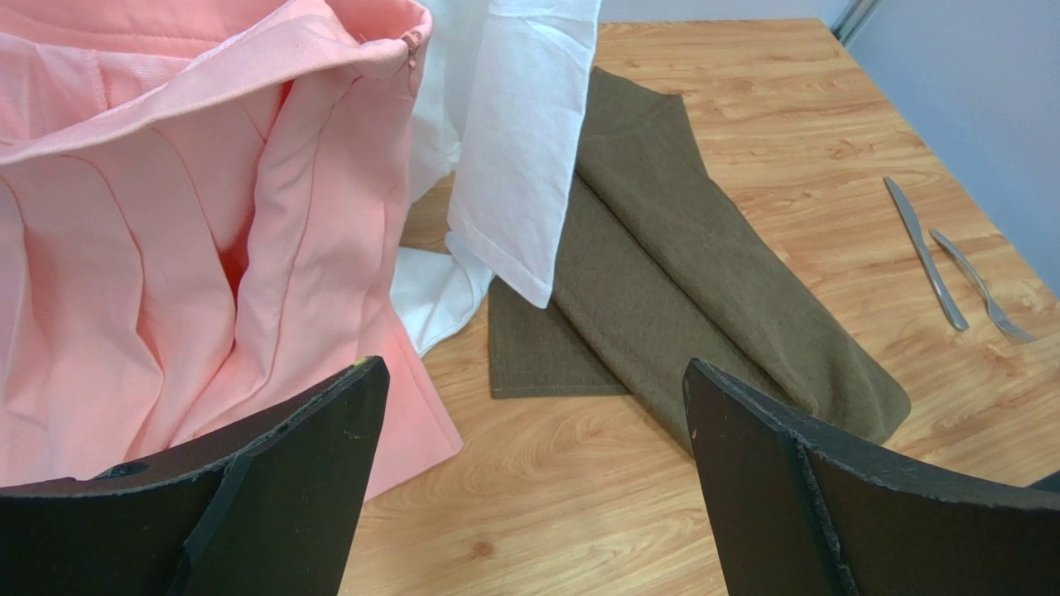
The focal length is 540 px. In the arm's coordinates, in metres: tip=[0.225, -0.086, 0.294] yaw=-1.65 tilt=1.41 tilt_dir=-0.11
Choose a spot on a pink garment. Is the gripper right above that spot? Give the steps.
Pink garment: at (262, 305)
Spot straight below the gripper: (462, 526)
Error right in the picture ≈ -0.132 m
Error up in the picture ≈ 0.096 m
Picture right, in the arm's axes = (cos(yaw), sin(yaw)) = (cos(-1.65), sin(-1.65)) = (-0.079, -0.997)
Picture up, in the arm's axes = (-sin(yaw), cos(yaw)) = (0.997, -0.079)
Move = error right × picture right + error up × picture up = -0.132 × (-0.079, -0.997) + 0.096 × (0.997, -0.079) = (0.106, 0.124) m
Goal = tip + move = (0.225, -0.086) + (0.106, 0.124) = (0.331, 0.038) m
Length of the move = √(0.106² + 0.124²) = 0.163 m
Lined up (within 0.02 m)? 0.163 ≥ 0.02, so no
